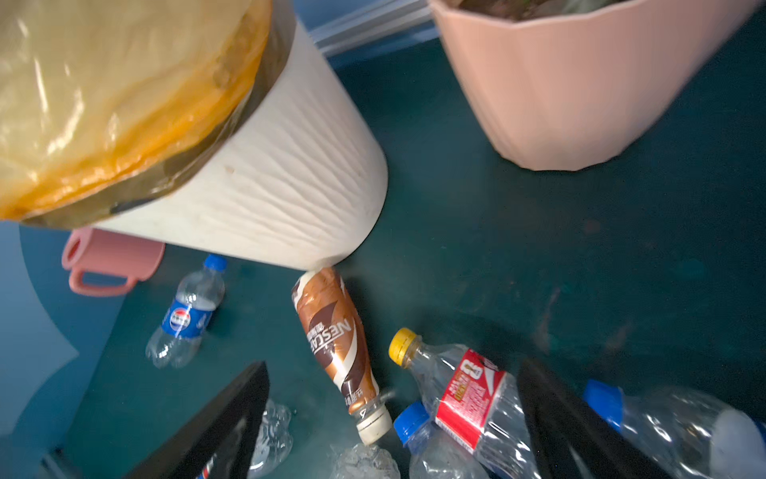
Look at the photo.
Would pushing the yellow cap at 405,336 to the left, as seen from the camera, move it toward the blue-labelled bottle at 176,338?
A) no
B) yes
B
Would sliding the blue-labelled bottle at 176,338 leftward in the image start closing the horizontal gap to the yellow cap at 405,336?
A) yes
B) no
B
